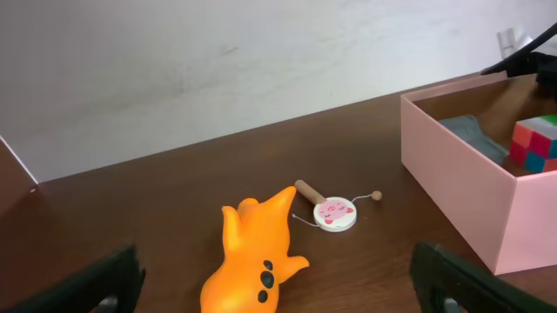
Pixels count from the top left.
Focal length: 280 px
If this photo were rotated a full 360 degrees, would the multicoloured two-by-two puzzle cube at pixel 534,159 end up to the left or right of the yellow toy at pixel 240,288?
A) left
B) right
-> B)
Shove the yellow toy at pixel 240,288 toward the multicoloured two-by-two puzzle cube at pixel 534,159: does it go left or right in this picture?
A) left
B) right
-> B)
